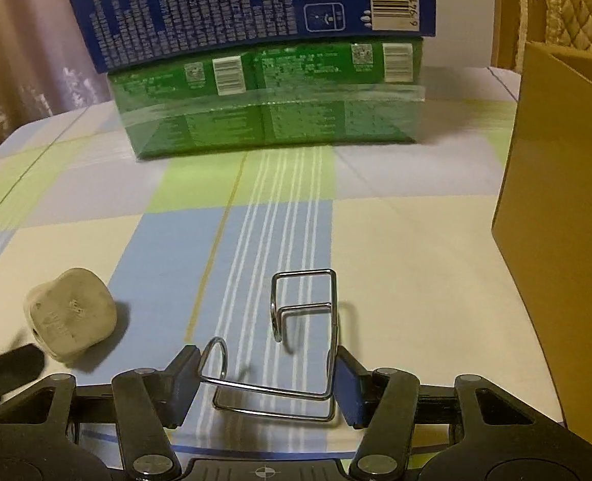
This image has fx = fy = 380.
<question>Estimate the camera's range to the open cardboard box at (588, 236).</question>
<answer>Approximately 124 millimeters.</answer>
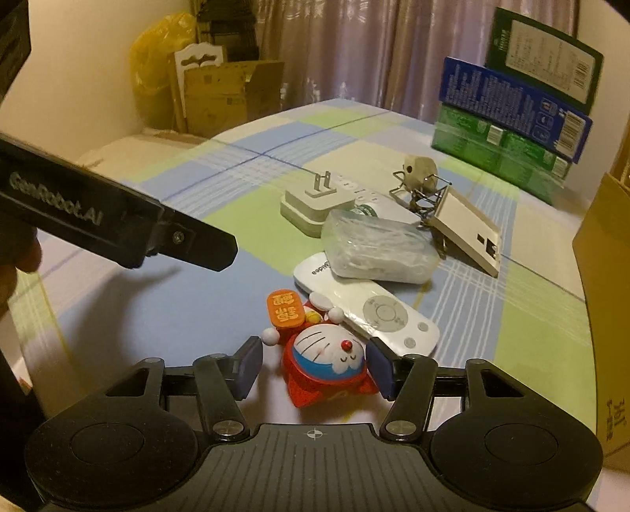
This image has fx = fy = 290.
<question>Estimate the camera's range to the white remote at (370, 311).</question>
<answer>Approximately 193 millimeters.</answer>
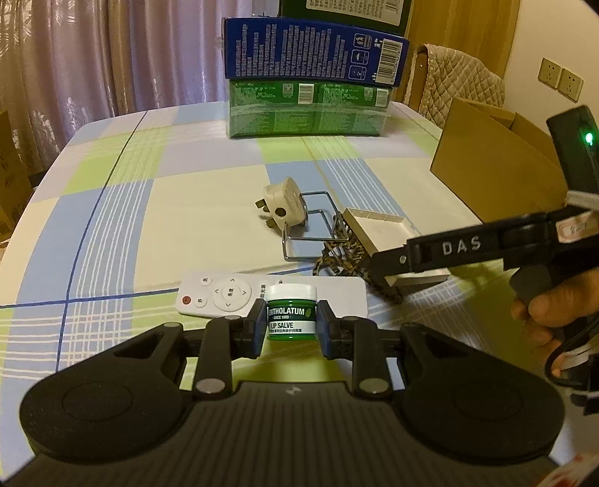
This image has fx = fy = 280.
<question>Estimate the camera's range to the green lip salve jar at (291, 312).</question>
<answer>Approximately 138 millimeters.</answer>
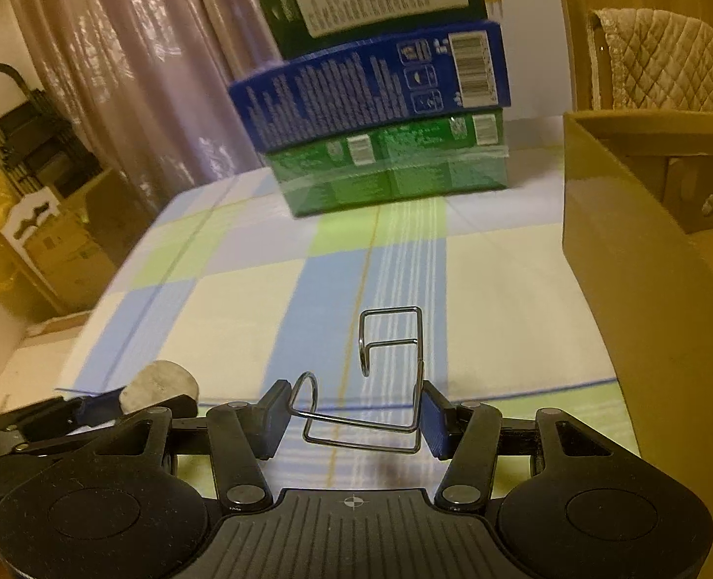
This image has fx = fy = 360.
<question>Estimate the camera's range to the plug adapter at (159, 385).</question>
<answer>Approximately 194 millimeters.</answer>
